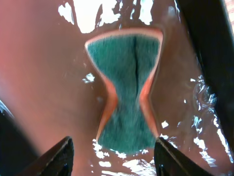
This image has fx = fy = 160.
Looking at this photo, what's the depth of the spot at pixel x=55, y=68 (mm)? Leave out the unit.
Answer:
133
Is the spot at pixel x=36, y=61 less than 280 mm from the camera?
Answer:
yes
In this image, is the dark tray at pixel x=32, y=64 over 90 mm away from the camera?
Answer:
yes
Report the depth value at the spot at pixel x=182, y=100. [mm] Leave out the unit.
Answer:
136
